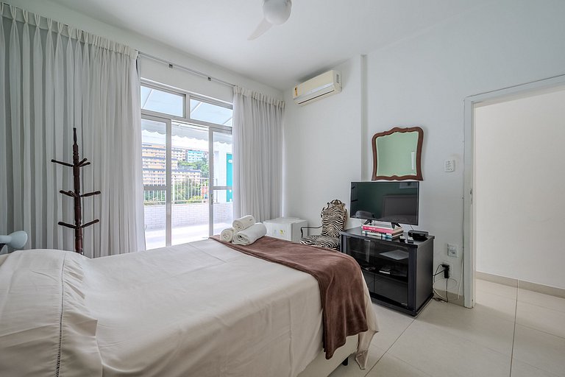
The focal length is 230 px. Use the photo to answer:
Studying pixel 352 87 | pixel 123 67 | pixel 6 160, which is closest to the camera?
pixel 6 160

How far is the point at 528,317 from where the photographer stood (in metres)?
2.14

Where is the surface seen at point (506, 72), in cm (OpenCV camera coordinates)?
(212, -110, 218)

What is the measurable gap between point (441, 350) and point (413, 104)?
97.4 inches

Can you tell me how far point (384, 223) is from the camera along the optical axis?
2717 millimetres

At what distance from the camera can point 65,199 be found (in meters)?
2.32

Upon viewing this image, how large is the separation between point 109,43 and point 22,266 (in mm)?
2521

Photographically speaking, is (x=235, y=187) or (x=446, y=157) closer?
(x=446, y=157)

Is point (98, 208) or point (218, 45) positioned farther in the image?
point (218, 45)

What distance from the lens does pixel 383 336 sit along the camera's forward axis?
1945 millimetres

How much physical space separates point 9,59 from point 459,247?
468 centimetres

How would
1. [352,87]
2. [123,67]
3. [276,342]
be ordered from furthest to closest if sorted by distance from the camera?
[352,87] > [123,67] > [276,342]

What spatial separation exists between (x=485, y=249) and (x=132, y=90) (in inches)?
190

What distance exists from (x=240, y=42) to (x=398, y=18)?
181 cm

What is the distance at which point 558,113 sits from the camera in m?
2.55

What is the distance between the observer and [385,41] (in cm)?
289

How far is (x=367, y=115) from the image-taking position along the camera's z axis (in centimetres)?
322

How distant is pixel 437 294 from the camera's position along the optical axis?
101 inches

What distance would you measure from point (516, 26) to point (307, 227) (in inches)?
128

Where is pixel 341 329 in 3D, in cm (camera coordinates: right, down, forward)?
(36, 85, 138)

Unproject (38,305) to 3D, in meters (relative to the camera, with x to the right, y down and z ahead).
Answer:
(-0.76, 0.37, 0.72)

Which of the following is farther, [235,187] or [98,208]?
[235,187]

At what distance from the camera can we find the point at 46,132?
2.19 meters
